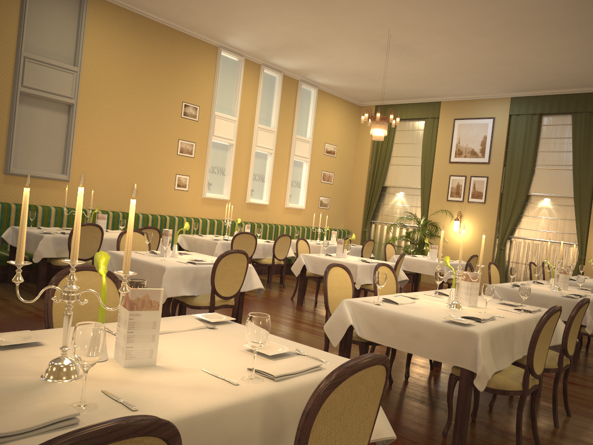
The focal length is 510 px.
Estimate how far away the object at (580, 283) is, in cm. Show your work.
Endpoints: (580, 274), (580, 292)
Real size ≈ 19.8 cm
Apparent size = 292 - 274 = 18 px
Depth = focal length * real size / apparent size = 510 * 19.8 / 18 = 561.0 cm
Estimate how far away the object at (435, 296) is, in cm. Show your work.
Endpoints: (424, 293), (444, 297)
Real size ≈ 18.1 cm
Apparent size = sqrt((444 - 424)^2 + (297 - 293)^2) = 20 px
Depth = focal length * real size / apparent size = 510 * 18.1 / 20 = 461.6 cm
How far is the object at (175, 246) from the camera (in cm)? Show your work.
Endpoints: (186, 221), (171, 256)
Real size ≈ 38.9 cm
Apparent size = sqrt((186 - 171)^2 + (256 - 221)^2) = 38 px
Depth = focal length * real size / apparent size = 510 * 38.9 / 38 = 522.1 cm
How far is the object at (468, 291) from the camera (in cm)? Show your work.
Endpoints: (470, 272), (466, 306)
Real size ≈ 27.6 cm
Apparent size = sqrt((470 - 466)^2 + (306 - 272)^2) = 34 px
Depth = focal length * real size / apparent size = 510 * 27.6 / 34 = 414.0 cm
